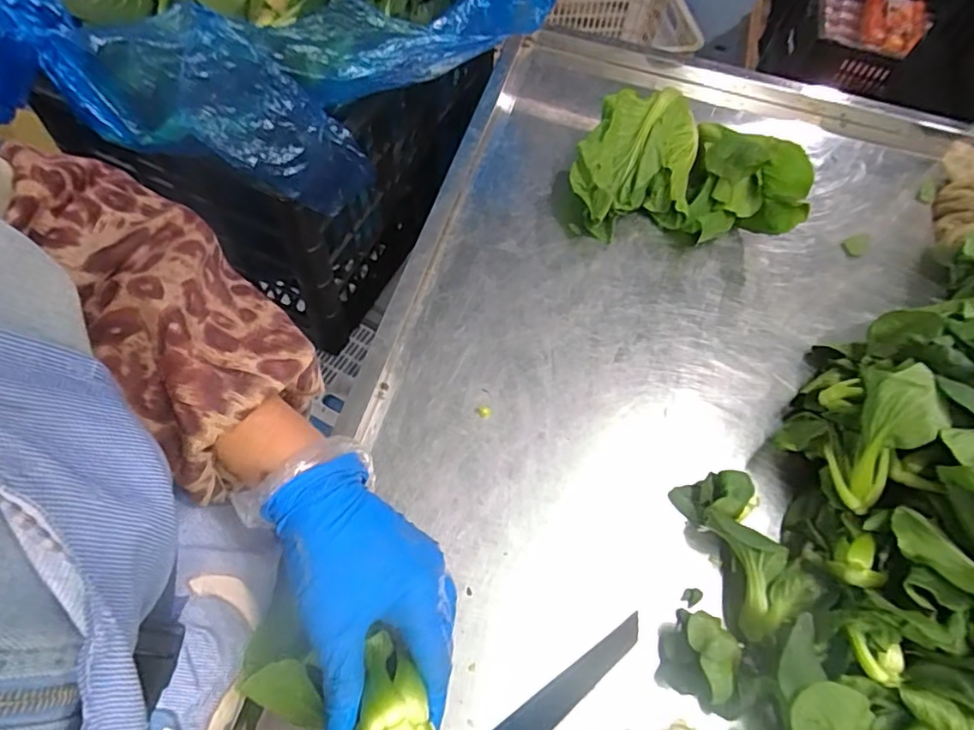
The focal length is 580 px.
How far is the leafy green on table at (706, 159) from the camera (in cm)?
58.5
